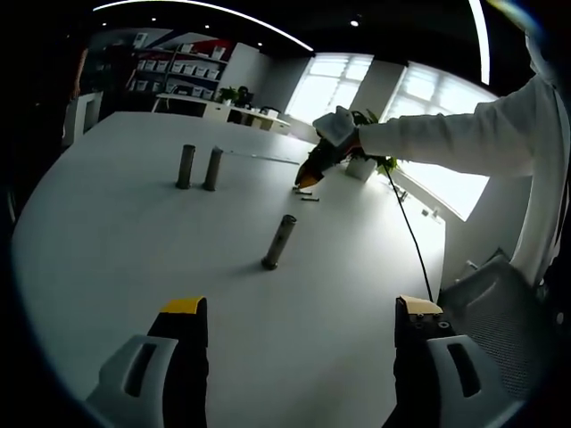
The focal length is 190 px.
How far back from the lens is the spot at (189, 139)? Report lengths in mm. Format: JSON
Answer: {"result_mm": 452}
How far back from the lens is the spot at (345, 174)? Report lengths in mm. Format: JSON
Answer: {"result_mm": 890}
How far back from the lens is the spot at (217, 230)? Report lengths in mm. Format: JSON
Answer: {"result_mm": 213}
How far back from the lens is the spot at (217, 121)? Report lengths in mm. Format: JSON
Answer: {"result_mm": 855}
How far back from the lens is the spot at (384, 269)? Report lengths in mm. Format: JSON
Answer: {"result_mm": 291}
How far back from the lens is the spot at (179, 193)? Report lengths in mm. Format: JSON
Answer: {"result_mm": 237}
